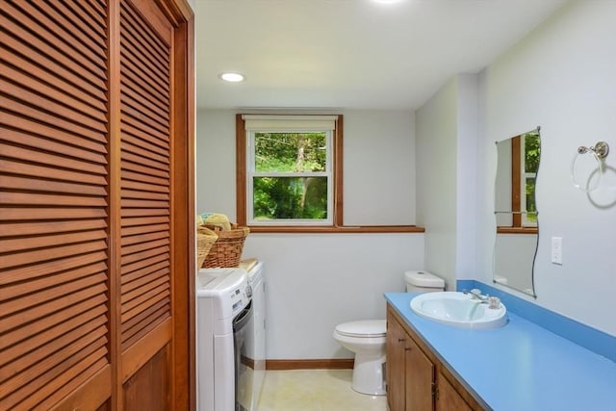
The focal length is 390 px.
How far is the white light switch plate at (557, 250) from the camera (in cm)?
170.7
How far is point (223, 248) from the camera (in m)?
2.49
